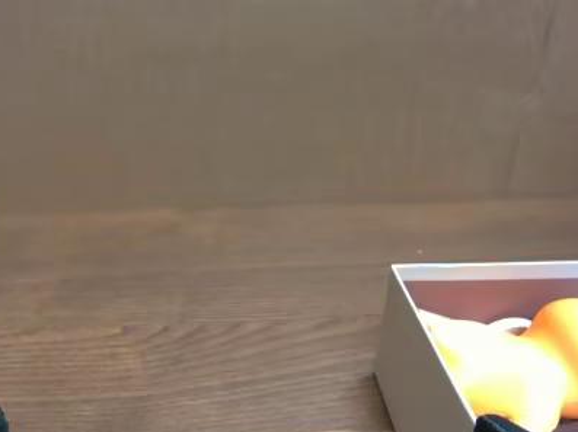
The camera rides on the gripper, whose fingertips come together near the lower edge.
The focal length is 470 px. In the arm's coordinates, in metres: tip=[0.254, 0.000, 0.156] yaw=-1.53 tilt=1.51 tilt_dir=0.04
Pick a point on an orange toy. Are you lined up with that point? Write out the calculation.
Orange toy: pixel (568, 357)
Spot straight below the gripper: below the image
Offset right in the image: about 0.179 m
Offset up in the image: about 0.132 m
Image right, in the arm's axes = (cos(yaw), sin(yaw)) = (cos(-1.53), sin(-1.53)) = (0.041, -0.999)
Image up, in the arm's axes = (-sin(yaw), cos(yaw)) = (0.999, 0.041)
Move = offset right * image right + offset up * image up = 0.179 * (0.041, -0.999) + 0.132 * (0.999, 0.041) = (0.139, -0.173) m
Target = tip + move = (0.254, 0.000) + (0.139, -0.173) = (0.393, -0.173) m
Length of the move = sqrt(0.139^2 + (-0.173)^2) = 0.222 m
Lined up (within 0.02 m)? 0.222 >= 0.02, so no
